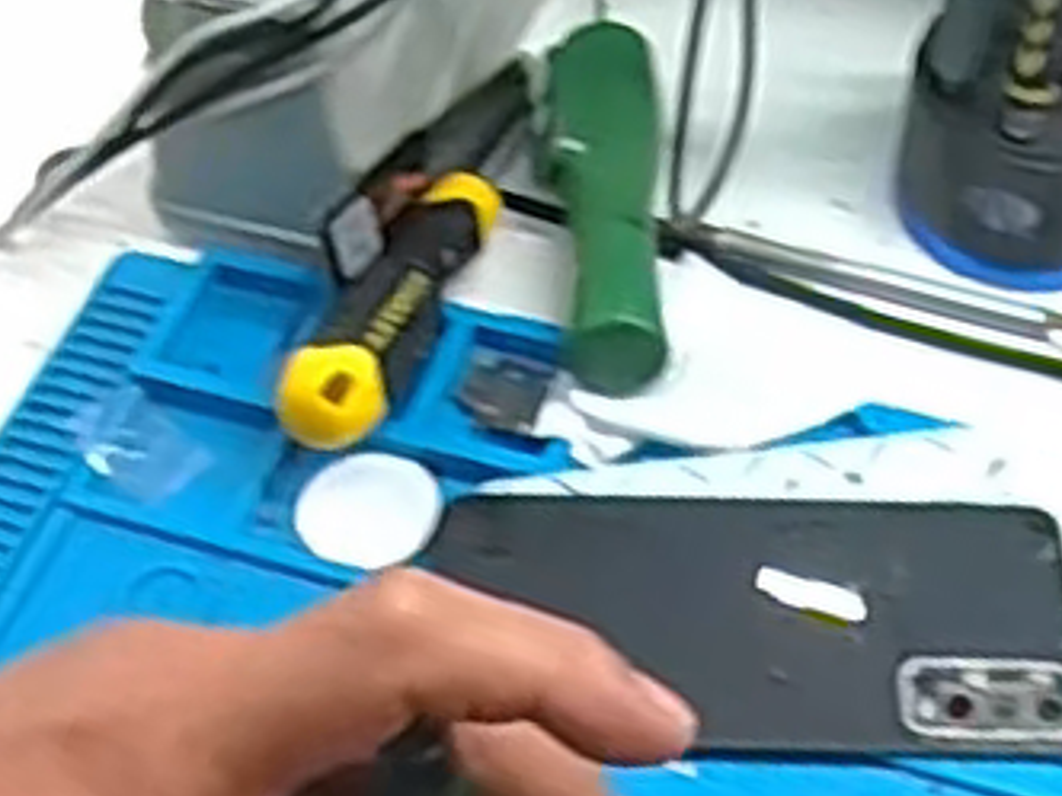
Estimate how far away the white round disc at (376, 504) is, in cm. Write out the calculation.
Endpoints: (291, 509), (441, 509)
Real span ≈ 4.0 cm
Apparent span = 441 - 291 = 150 px
Focal length ≈ 1850 px
Distance = focal length × real span / apparent span = 1850 × 4.0 / 150 = 49.3 cm
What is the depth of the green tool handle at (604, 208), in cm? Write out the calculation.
Endpoints: (597, 19), (606, 397)
Real span ≈ 11.2 cm
Apparent span = √((606 - 597)² + (397 - 19)²) = 378 px
Distance = focal length × real span / apparent span = 1850 × 11.2 / 378 = 54.8 cm
